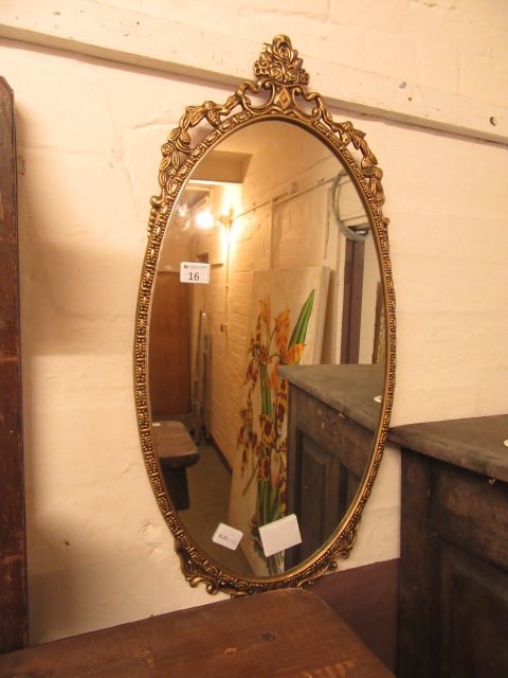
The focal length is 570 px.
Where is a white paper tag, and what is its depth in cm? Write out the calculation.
Location: (279, 535)
Opposite edges: (262, 547), (297, 523)
Apparent size = √((297 - 262)² + (547 - 523)²) = 42 px
Actual size ≈ 5.6 cm
Distance = focal length · actual size / apparent size = 570 · 5.6 / 42 = 76.0 cm
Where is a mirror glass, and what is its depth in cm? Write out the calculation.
Location: (256, 329)
Opposite edges: (221, 565), (288, 123)
Apparent size = √((288 - 221)² + (565 - 123)²) = 447 px
Actual size ≈ 57.4 cm
Distance = focal length · actual size / apparent size = 570 · 57.4 / 447 = 73.2 cm
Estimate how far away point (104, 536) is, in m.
0.70
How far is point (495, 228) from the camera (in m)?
0.91
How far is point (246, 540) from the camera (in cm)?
73.7
